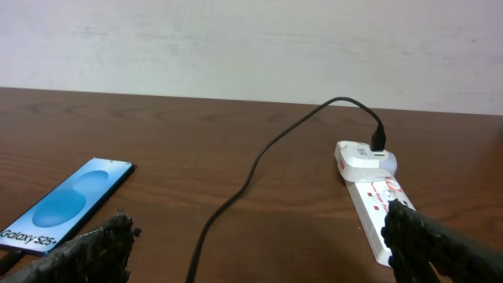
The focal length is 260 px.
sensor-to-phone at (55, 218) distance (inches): 11
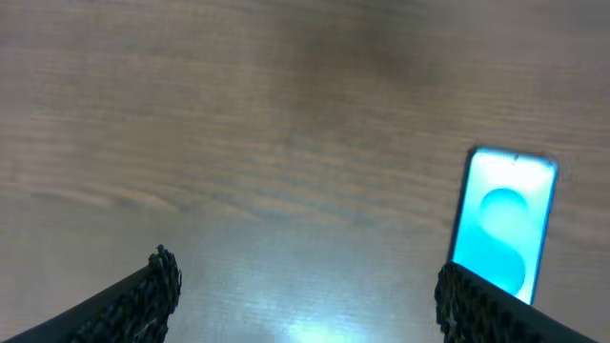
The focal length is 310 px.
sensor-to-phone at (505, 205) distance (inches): 11
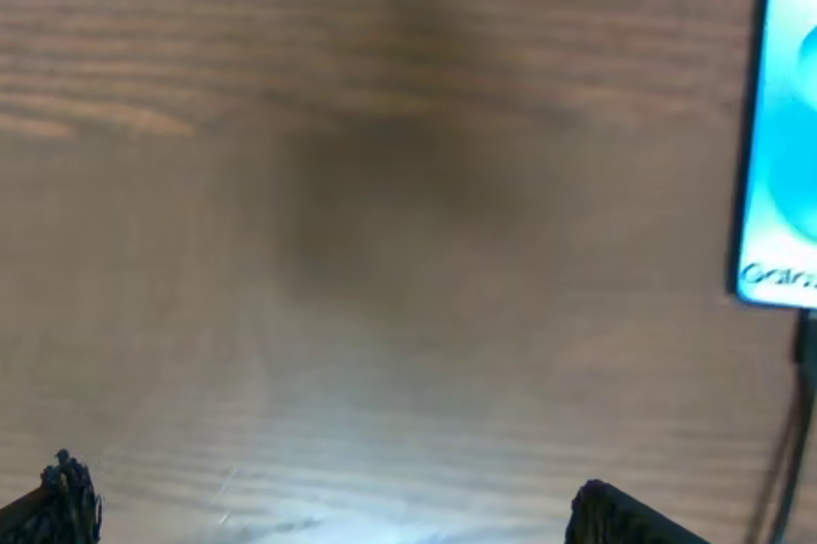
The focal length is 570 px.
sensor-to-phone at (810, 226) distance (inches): 10
